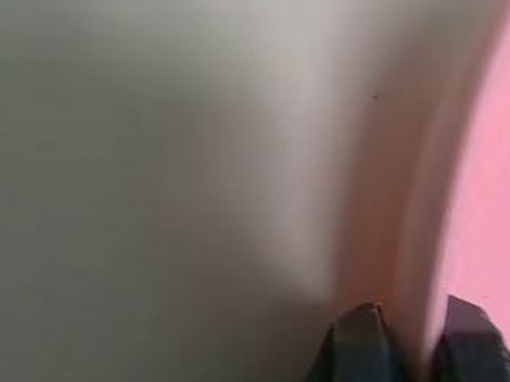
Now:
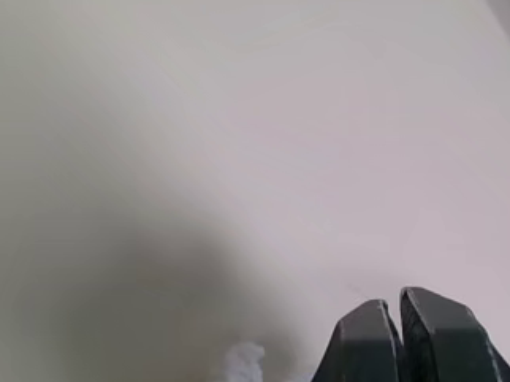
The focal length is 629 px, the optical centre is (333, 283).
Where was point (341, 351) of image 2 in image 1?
on the gripper
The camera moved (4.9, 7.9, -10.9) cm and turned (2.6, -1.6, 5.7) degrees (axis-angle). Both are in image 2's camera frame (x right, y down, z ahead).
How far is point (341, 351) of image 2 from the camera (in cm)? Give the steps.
In image 1: it moves with the camera, so can't triangulate
Depth by eye ≈ 7.5 cm
